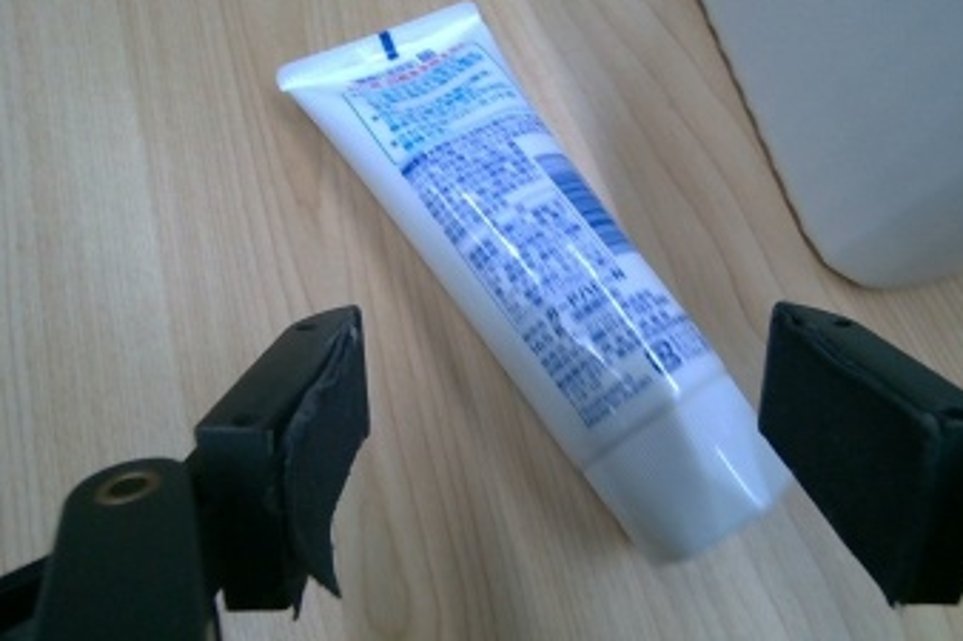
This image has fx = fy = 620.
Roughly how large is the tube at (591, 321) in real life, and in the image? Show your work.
True size ≈ 15.8 cm
Opposite edges: (370, 38), (747, 521)
Size in the image = √((747 − 370)² + (521 − 38)²) = 613 px
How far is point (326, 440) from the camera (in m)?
0.08
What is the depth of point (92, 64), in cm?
17.1
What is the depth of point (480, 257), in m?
0.14
